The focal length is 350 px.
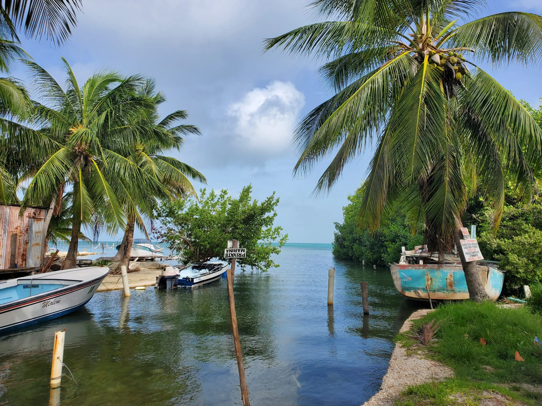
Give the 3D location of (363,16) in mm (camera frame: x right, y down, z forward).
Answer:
(1843, -3718, 6992)

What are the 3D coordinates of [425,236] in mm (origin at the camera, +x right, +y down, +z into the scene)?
(4507, 975, 10242)

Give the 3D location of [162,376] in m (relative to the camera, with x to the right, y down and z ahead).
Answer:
(-2.49, 3.98, 8.04)

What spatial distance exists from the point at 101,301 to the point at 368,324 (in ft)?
41.0

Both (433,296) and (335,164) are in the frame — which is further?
(433,296)

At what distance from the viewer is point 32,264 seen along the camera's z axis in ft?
54.8

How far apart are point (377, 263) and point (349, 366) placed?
3380 centimetres

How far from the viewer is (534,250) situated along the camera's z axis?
1380 centimetres

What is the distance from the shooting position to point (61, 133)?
17.0m

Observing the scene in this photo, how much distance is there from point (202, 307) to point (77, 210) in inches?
284

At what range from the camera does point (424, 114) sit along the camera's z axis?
25.0ft

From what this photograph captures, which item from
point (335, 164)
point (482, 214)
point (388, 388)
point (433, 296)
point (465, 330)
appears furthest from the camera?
point (482, 214)

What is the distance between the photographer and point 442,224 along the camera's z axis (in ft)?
26.2

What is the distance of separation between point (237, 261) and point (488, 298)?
64.8ft

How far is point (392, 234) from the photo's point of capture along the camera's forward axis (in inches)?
1406

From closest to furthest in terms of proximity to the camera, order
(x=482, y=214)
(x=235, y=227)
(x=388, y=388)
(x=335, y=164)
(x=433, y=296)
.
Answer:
1. (x=388, y=388)
2. (x=335, y=164)
3. (x=433, y=296)
4. (x=482, y=214)
5. (x=235, y=227)

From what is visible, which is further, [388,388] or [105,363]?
[105,363]

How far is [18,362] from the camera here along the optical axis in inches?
348

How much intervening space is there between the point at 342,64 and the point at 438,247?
6129mm

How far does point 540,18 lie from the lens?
805 centimetres

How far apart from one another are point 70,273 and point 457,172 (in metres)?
15.0

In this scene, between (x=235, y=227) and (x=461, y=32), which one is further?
(x=235, y=227)

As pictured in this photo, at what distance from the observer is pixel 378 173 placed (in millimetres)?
8453
